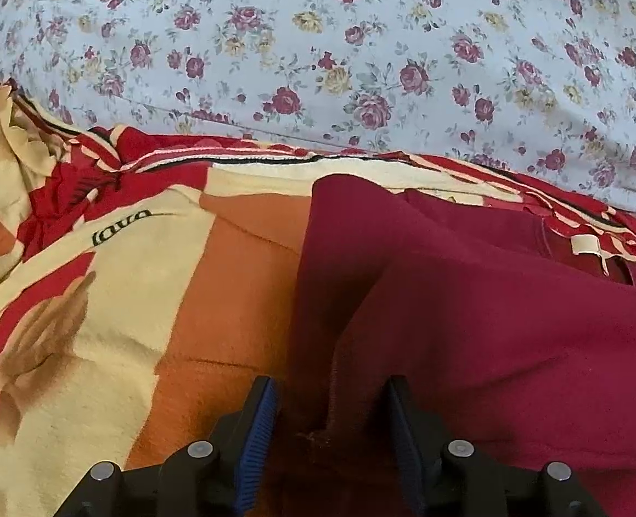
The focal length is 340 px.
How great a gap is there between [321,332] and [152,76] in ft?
0.99

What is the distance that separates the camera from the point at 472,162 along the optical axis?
0.29 metres

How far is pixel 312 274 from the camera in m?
0.15

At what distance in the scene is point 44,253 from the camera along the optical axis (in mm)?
208

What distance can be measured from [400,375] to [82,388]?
0.480 ft

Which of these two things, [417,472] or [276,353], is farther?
[276,353]

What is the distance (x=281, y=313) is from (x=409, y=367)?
0.08 meters

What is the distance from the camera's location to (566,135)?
0.816 ft

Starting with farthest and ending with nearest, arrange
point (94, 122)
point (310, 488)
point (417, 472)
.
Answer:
point (94, 122) > point (310, 488) > point (417, 472)

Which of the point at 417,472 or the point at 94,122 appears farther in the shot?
the point at 94,122

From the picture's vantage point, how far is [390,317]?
0.400ft

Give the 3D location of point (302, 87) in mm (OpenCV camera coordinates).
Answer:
(-15, -150, 269)

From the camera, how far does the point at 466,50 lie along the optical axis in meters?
0.24

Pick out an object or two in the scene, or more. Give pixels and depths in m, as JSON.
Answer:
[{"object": "cream label", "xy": [585, 245], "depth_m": 0.204}, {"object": "floral sheet", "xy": [359, 50], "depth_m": 0.253}, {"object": "maroon garment", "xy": [524, 346], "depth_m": 0.122}]

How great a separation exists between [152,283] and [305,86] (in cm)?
20.5

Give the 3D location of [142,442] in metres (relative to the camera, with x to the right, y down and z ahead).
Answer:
(-0.079, 0.078, 0.117)

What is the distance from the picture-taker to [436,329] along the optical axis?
0.12 meters

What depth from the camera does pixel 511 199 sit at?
25.8cm
